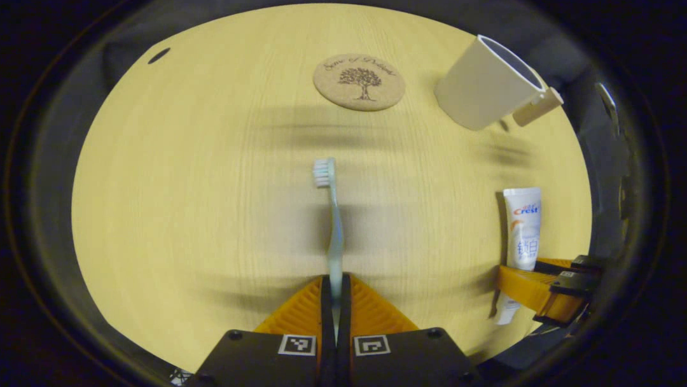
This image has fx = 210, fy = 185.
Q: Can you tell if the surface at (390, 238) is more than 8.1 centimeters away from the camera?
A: Yes
